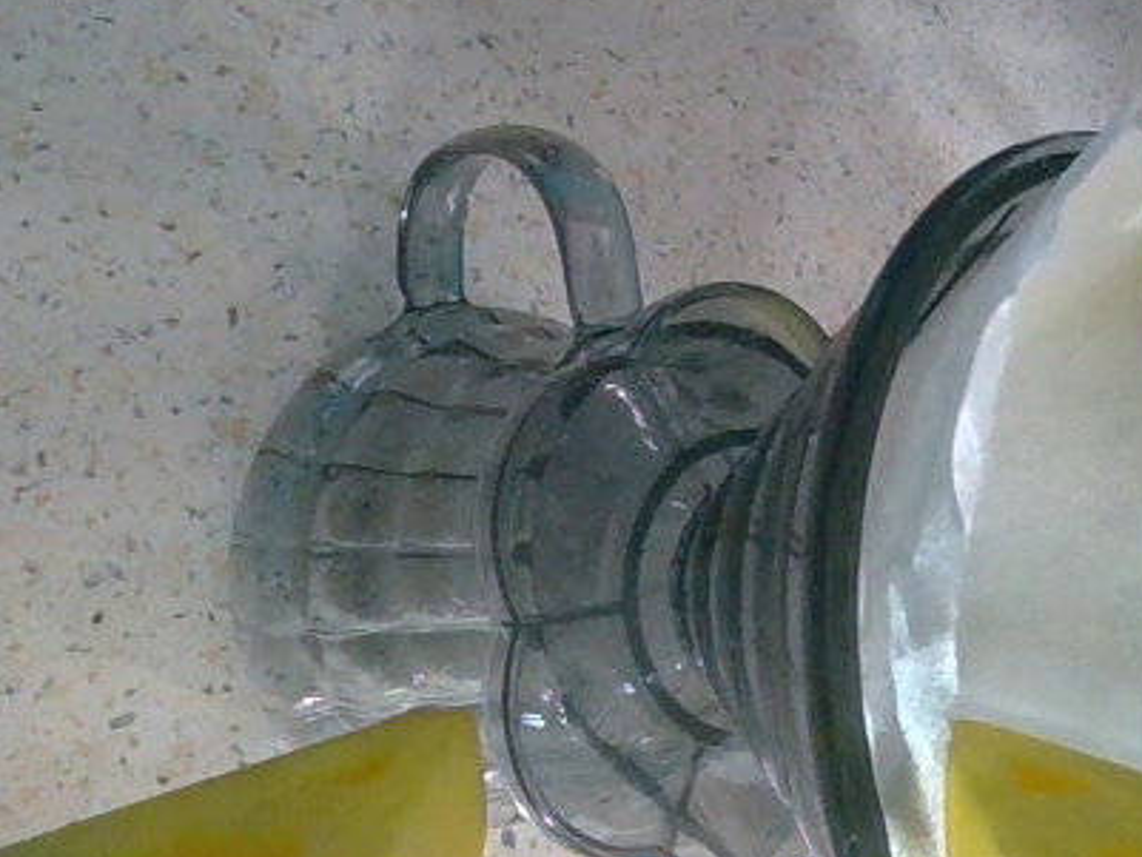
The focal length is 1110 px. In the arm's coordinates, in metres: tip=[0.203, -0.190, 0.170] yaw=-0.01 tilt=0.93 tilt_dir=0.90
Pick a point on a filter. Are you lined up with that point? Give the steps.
Filter: pixel (1109, 513)
Where the gripper would land if lowered vertically: (178, 675)
Gap right in the picture ≈ 0.084 m
Gap up in the picture ≈ 0.027 m
Picture right, in the arm's axes = (cos(yaw), sin(yaw)) = (cos(-0.01), sin(-0.01)) = (1.000, -0.010)
Picture up, in the arm's axes = (-sin(yaw), cos(yaw)) = (0.010, 1.000)
Move = gap right × picture right + gap up × picture up = 0.084 × (1.000, -0.010) + 0.027 × (0.010, 1.000) = (0.084, 0.026) m
Target = tip + move = (0.203, -0.190) + (0.084, 0.026) = (0.287, -0.164) m
Length of the move = √(0.084² + 0.026²) = 0.088 m
Lined up (within 0.02 m)? 0.088 ≥ 0.02, so no
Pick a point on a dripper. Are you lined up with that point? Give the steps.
Dripper: pixel (682, 630)
Where the gripper would land if lowered vertically: (178, 675)
Gap right in the picture ≈ 0.036 m
Gap up in the picture ≈ 0.010 m
Picture right, in the arm's axes = (cos(yaw), sin(yaw)) = (cos(-0.01), sin(-0.01)) = (1.000, -0.010)
Picture up, in the arm's axes = (-sin(yaw), cos(yaw)) = (0.010, 1.000)
Move = gap right × picture right + gap up × picture up = 0.036 × (1.000, -0.010) + 0.010 × (0.010, 1.000) = (0.036, 0.010) m
Target = tip + move = (0.203, -0.190) + (0.036, 0.010) = (0.239, -0.180) m
Length of the move = √(0.036² + 0.010²) = 0.037 m
Lined up (within 0.02 m)? 0.037 ≥ 0.02, so no
